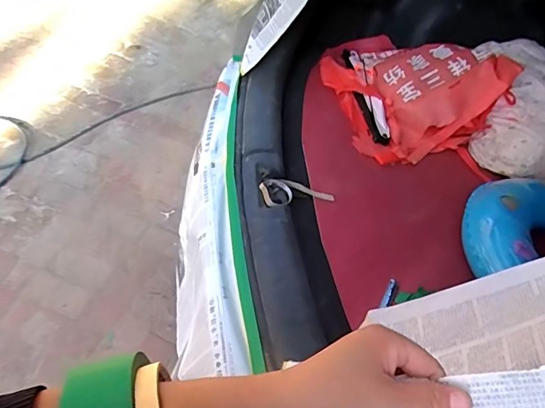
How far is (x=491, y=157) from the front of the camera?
1.213 m

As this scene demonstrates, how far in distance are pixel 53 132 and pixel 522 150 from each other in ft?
6.407

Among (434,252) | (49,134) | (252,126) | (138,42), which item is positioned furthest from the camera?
(138,42)

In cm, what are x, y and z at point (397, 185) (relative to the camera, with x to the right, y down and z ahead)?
(31.6, -4.7, 113.5)

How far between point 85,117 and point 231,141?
4.219 feet

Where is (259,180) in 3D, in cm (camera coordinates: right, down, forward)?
(-3.0, -5.5, 105.1)

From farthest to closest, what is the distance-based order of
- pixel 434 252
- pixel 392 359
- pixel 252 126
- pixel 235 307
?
pixel 252 126
pixel 434 252
pixel 235 307
pixel 392 359

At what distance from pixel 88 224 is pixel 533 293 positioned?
1.694 meters

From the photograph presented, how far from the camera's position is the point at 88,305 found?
165.6 centimetres

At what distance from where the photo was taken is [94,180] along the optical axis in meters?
1.928

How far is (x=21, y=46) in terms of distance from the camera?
97.17 inches

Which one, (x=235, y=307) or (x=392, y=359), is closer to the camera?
(x=392, y=359)

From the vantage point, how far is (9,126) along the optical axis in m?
2.066

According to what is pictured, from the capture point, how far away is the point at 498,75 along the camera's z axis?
118.6 centimetres

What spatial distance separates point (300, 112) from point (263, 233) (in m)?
0.502

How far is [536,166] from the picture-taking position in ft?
3.754

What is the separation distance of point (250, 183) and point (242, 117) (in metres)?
0.236

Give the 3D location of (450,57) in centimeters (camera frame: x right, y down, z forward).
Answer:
(50.7, -41.6, 127.3)

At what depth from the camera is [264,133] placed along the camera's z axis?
3.681 ft

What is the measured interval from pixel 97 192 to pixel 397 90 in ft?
4.270

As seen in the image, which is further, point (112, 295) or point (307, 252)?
point (112, 295)

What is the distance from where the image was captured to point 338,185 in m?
1.109

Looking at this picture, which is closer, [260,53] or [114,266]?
[260,53]
